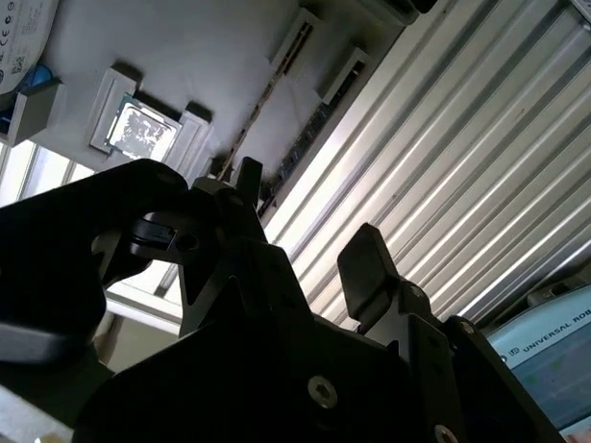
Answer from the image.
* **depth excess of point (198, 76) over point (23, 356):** 7 inches
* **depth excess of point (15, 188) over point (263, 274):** 7 inches
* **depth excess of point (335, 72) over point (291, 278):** 6 inches
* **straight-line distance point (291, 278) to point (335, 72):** 7 inches
